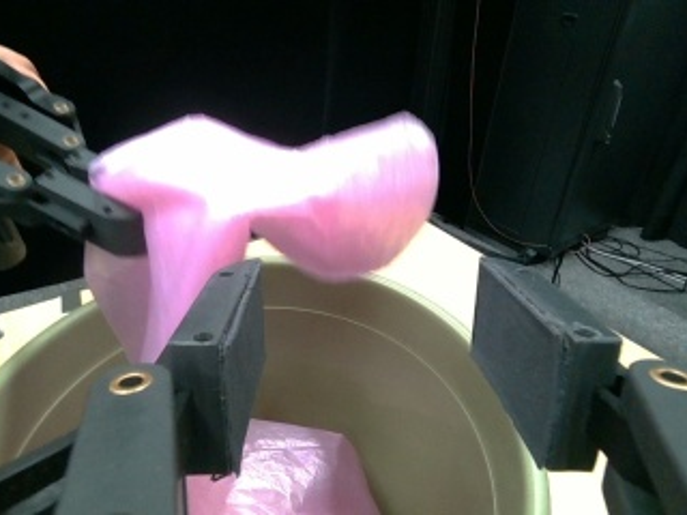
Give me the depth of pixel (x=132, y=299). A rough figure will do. 19 centimeters
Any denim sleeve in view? No
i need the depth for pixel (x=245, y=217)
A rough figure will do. 16 centimeters
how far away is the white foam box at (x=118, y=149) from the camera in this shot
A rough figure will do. Not in frame
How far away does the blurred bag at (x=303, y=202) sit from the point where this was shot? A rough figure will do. 16 centimeters
